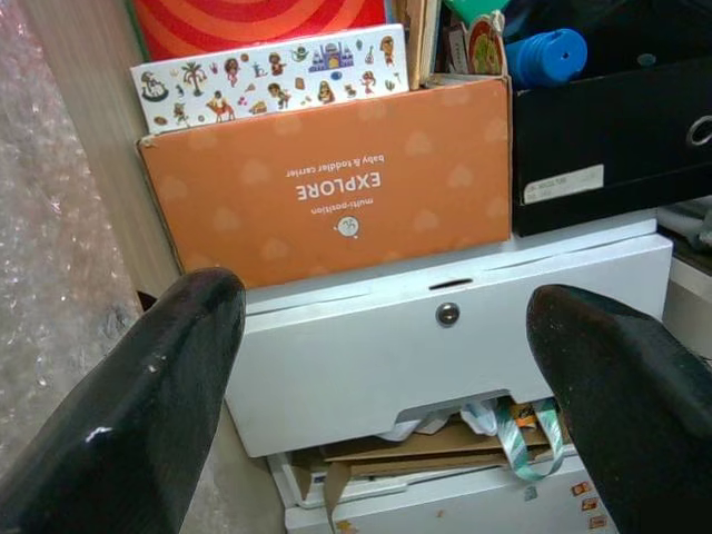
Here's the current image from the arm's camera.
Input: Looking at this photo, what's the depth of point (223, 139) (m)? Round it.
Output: 0.35 m.
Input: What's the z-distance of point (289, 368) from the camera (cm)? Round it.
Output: 43 cm.
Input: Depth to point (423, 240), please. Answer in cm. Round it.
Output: 40 cm.
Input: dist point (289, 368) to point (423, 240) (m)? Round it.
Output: 0.17 m.
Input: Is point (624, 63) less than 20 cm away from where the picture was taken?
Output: No.
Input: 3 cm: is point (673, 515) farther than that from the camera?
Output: Yes.
